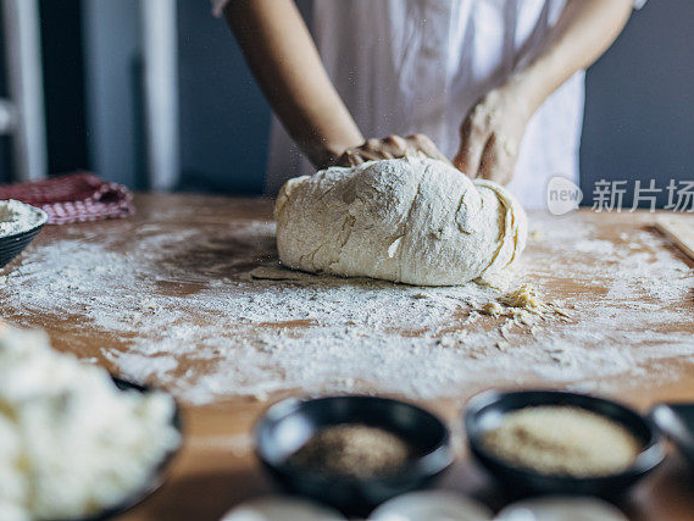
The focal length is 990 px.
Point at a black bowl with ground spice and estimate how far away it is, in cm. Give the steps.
Position in the image: (353, 449)
Edges: (255, 444), (450, 452)
Span in the image = sqrt((450 - 255)^2 + (452 - 444)^2) = 195 px
Physical span: about 11.9 cm
Distance from the camera = focal length * physical span / span in the image = 990 * 11.9 / 195 = 60.4 cm
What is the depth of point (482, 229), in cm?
94.7
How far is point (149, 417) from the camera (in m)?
0.567
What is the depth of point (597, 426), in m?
0.620
